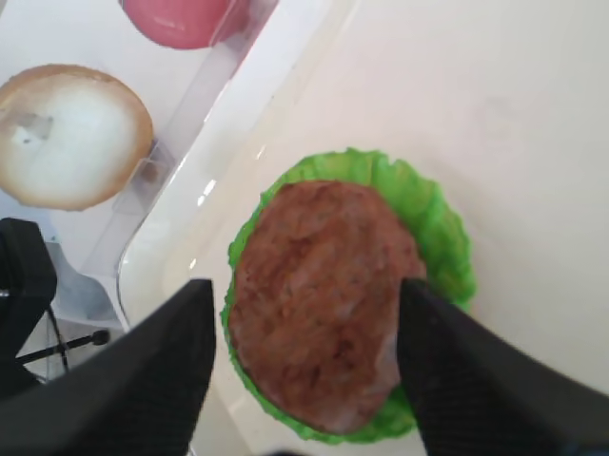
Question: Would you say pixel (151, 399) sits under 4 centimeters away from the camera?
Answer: No.

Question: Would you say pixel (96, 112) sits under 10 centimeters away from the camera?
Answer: No.

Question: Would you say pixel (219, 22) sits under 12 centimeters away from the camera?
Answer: No.

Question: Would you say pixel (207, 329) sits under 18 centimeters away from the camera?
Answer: Yes.

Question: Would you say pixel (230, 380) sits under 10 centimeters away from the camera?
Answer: No.

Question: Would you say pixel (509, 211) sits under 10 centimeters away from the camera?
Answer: No.

